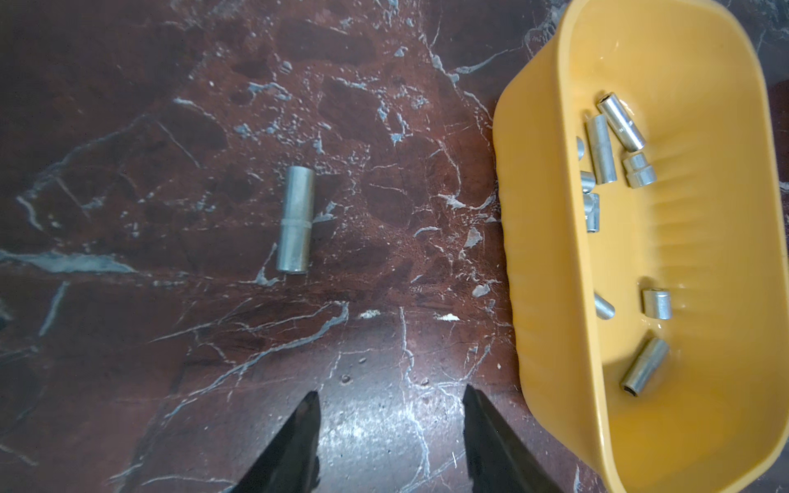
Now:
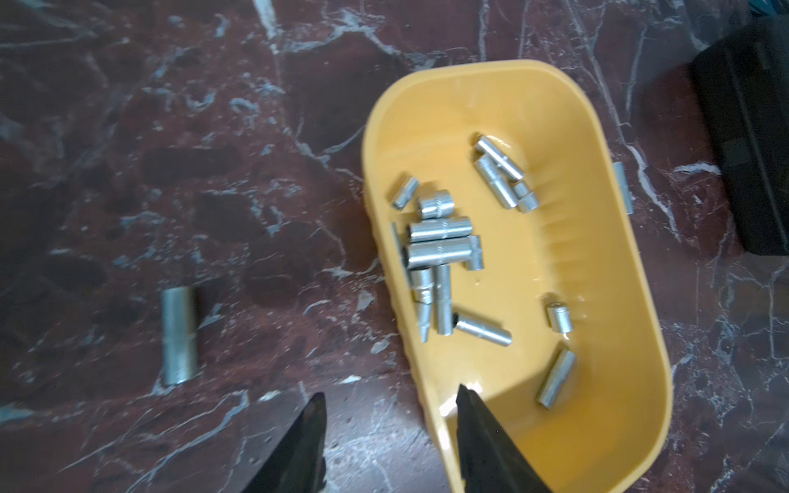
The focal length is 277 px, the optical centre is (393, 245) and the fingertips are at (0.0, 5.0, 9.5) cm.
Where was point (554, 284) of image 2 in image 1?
[653, 268]
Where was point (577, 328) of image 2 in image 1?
[675, 317]
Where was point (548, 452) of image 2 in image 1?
[631, 440]
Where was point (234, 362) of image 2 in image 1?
[340, 269]
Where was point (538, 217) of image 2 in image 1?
[649, 194]
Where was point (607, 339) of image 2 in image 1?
[714, 332]
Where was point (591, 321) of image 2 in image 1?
[695, 312]
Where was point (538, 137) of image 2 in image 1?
[674, 105]
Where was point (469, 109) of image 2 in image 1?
[599, 62]
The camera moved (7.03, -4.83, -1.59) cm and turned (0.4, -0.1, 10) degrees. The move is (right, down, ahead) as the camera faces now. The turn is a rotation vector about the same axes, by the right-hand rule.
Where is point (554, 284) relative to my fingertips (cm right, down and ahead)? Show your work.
Same point in image 1: (653, 268)
Lens distortion: small
With the camera's turn undone = (653, 268) rotated by (-0.4, 0.1, -10) degrees = (654, 224)
Parallax in x = 654 - 554 = 100 px
Pixels from centre = 654 - 393 = 261 px
Depth = (focal length × move right - pixels from centre × move ahead) / parallax = (277 × 7.03 - 261 × (-1.59)) / 100 = (1947.31 - (-414.99)) / 100 = 2362.3 / 100 = 23.6 cm
Right of the camera ≈ 13.7 cm
Down from the camera ≈ 3.1 cm
Offset = (right, down, depth) - fingertips = (13.7, 3.1, 23.6) - (0.0, 5.0, 9.5) = (13.7, -1.9, 14.1) cm
Would the fingertips close on that exact spot? no
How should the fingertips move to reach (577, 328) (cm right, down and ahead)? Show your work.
Same point in image 1: (675, 317)
Lens distortion: small
With the camera's turn undone = (675, 317) rotated by (-0.4, 0.1, -10) degrees = (685, 269)
Parallax in x = 685 - 577 = 108 px
Pixels from centre = 685 - 393 = 292 px
Depth = (focal length × move right - pixels from centre × move ahead) / parallax = (277 × 7.03 - 292 × (-1.59)) / 108 = (1947.31 - (-464.28)) / 108 = 2411.59 / 108 = 22.3 cm
Right of the camera ≈ 14.8 cm
Down from the camera ≈ 6.3 cm
Offset = (right, down, depth) - fingertips = (14.8, 6.3, 22.3) - (0.0, 5.0, 9.5) = (14.8, 1.3, 12.8) cm
Would the fingertips close on that exact spot? no
